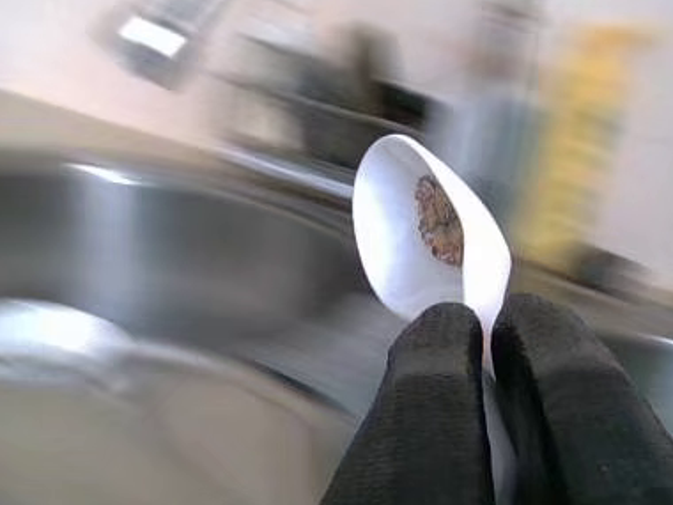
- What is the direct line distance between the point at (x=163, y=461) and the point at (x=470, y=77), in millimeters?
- approx 445 mm
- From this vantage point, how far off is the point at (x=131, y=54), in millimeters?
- Estimated at 477 mm.
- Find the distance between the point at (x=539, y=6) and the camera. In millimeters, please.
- Its depth is about 567 mm.
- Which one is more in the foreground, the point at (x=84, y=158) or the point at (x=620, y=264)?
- That would be the point at (x=620, y=264).
